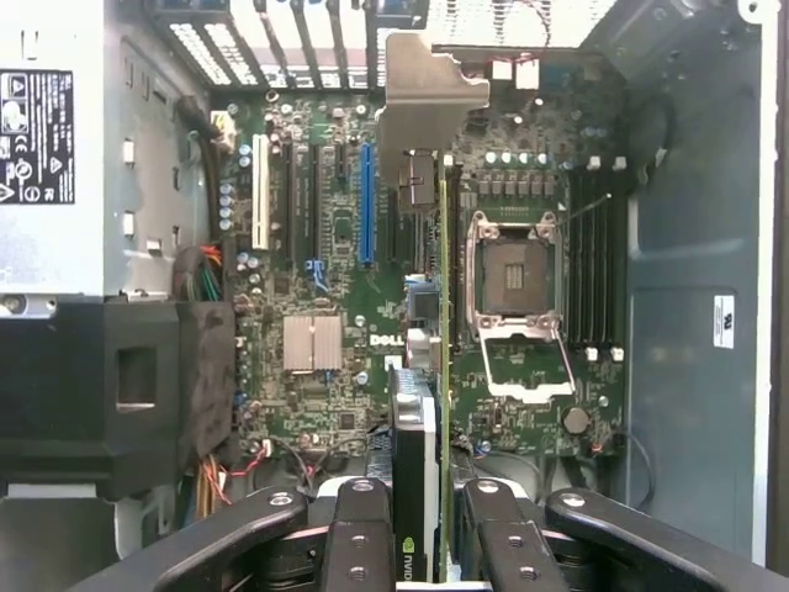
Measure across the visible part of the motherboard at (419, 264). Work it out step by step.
Physical span ≈ 31.2 cm
Edges: (225, 274), (624, 255)
Apparent span = √((624 − 225)² + (274 − 255)²) = 399 px
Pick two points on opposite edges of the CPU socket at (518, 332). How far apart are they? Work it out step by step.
Physical span ≈ 14.0 cm
Edges: (509, 222), (524, 403)
Apparent span = √((524 − 509)² + (403 − 222)²) = 182 px
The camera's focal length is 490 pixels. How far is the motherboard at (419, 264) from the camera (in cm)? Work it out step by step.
Depth = focal length × physical span / apparent span = 490 × 31.2 / 399 = 38.3 cm
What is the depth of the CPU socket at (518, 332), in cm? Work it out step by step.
Depth = focal length × physical span / apparent span = 490 × 14.0 / 182 = 37.7 cm
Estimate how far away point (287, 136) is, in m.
0.378
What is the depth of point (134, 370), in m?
0.245
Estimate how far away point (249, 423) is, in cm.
37.9
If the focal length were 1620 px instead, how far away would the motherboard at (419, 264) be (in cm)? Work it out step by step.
Depth = focal length × physical span / apparent span = 1620 × 31.2 / 399 = 126.7 cm
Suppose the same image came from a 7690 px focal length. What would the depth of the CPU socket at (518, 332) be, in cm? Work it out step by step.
Depth = focal length × physical span / apparent span = 7690 × 14.0 / 182 = 591.5 cm
